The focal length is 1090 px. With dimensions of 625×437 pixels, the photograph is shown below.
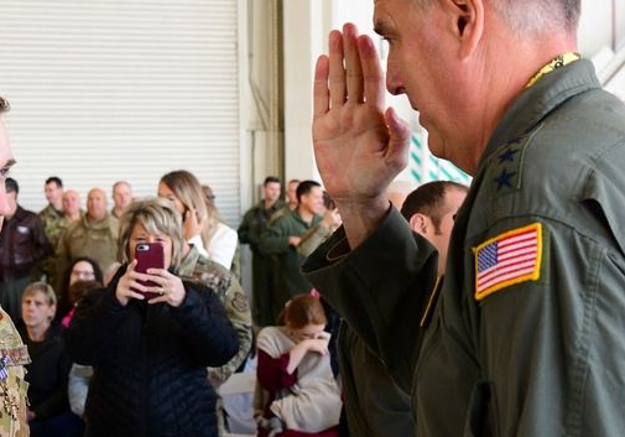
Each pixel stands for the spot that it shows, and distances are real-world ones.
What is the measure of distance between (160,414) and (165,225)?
2.33 feet

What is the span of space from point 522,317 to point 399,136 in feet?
2.54

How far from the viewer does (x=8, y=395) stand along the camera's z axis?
1.99 m

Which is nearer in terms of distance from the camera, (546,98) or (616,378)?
(616,378)

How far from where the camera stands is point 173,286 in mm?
3572

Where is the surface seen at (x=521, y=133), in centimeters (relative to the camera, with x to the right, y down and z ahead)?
(26, -10, 138)

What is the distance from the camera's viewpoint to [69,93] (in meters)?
12.1

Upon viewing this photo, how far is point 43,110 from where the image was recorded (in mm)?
12018

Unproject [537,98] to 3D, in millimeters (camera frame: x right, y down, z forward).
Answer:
(280, -149, 1401)

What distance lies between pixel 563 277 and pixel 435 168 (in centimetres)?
1118

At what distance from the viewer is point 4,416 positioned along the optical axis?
77.5 inches

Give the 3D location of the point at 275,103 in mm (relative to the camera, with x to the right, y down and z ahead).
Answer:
(-436, -1331, 12722)

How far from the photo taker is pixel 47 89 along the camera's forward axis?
12039mm

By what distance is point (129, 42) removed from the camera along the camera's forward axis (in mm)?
12290

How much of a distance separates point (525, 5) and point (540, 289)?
1.42 feet

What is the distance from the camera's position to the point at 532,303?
3.91ft

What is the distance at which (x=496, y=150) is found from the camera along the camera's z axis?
4.56 feet

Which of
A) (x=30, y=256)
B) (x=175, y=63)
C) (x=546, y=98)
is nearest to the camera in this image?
(x=546, y=98)

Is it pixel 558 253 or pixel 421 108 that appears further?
pixel 421 108

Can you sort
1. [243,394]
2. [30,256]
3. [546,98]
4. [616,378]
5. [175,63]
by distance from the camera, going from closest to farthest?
[616,378] < [546,98] < [243,394] < [30,256] < [175,63]

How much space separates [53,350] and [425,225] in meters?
3.10

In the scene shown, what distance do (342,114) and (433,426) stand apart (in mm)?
748

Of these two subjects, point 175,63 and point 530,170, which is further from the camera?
point 175,63
